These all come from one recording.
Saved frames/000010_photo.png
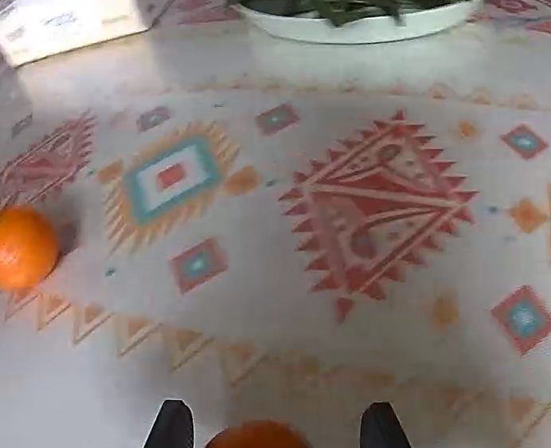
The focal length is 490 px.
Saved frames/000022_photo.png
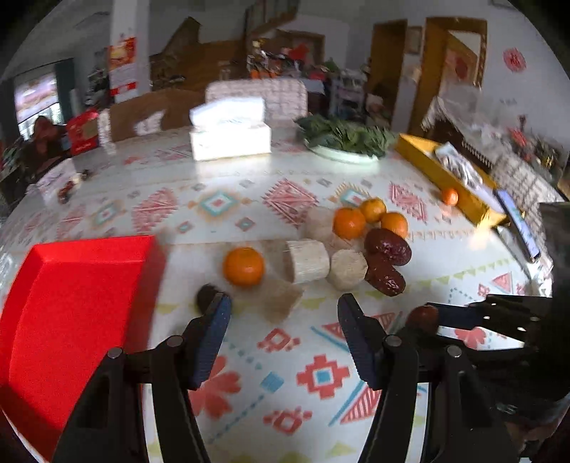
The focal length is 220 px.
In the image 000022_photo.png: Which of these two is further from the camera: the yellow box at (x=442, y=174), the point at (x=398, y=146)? point at (x=398, y=146)
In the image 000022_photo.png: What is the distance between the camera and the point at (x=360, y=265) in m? 0.172
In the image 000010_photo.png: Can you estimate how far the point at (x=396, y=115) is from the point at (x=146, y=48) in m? 0.200
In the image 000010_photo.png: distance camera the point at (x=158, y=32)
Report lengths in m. 0.344
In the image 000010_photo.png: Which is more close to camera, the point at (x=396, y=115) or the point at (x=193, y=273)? point at (x=193, y=273)
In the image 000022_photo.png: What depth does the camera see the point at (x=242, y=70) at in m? 2.118
